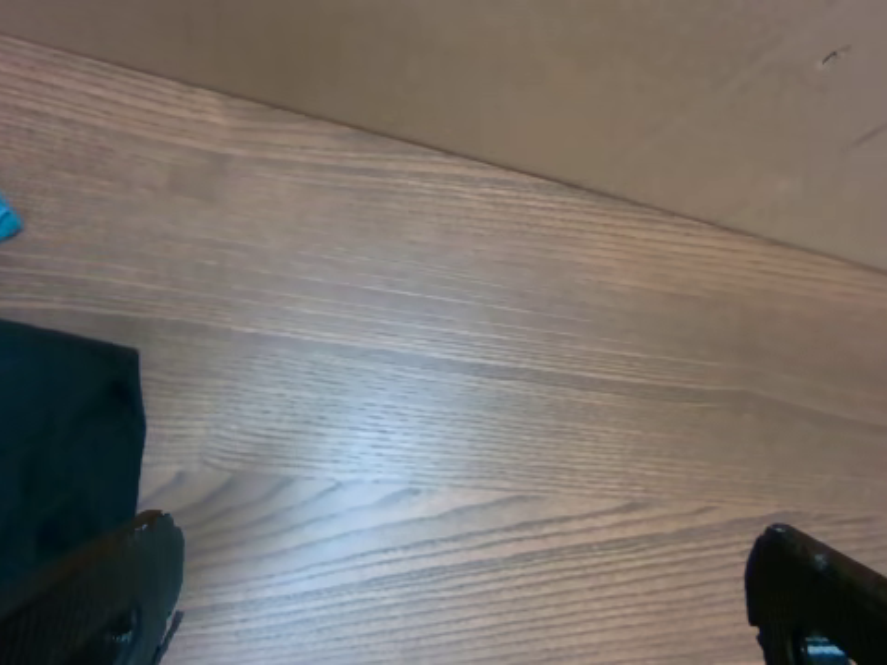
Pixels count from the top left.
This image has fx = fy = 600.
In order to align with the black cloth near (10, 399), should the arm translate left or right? left
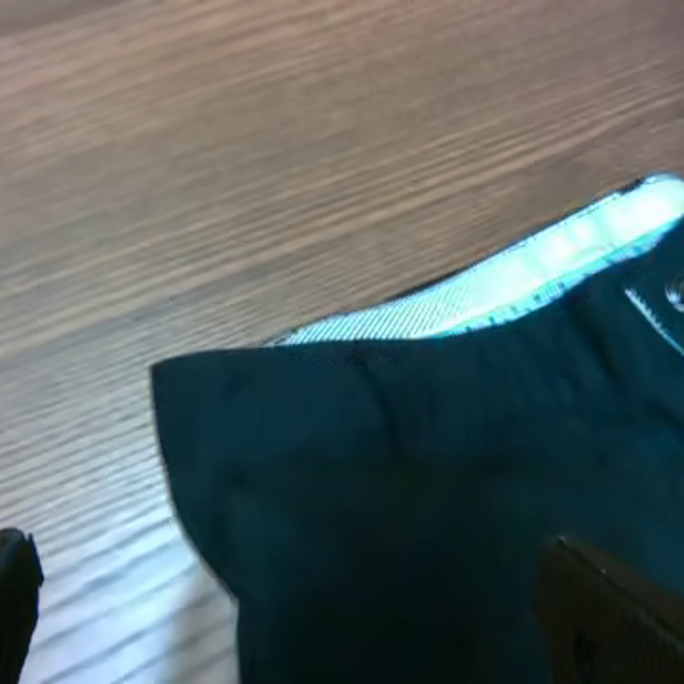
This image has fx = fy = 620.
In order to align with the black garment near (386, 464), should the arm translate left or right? right
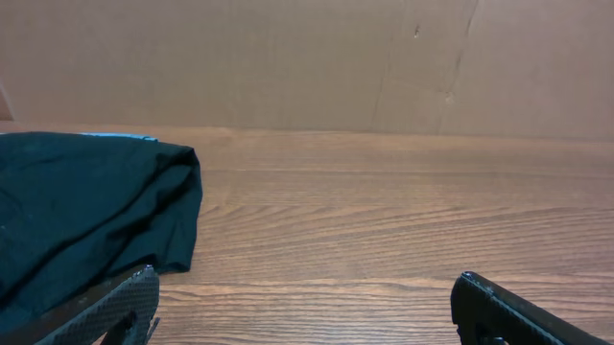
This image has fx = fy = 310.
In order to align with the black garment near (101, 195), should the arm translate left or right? left
